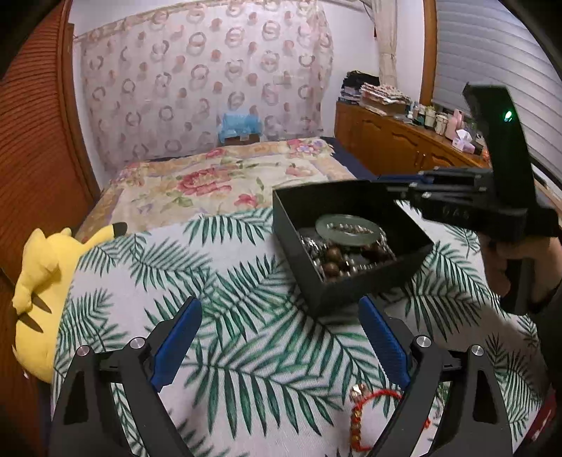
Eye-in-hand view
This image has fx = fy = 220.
Distance from camera to pixel (272, 255) minus distance to pixel (338, 394): what is it? Measure in cm. Roughly is fine. Answer: 11
For the log: distance between pixel (340, 85) and pixel (154, 233)? Measure in cm. Roughly is fine. Answer: 225
Which of pixel (345, 300) and pixel (340, 85) is at the front, depth-wise? Answer: pixel (345, 300)
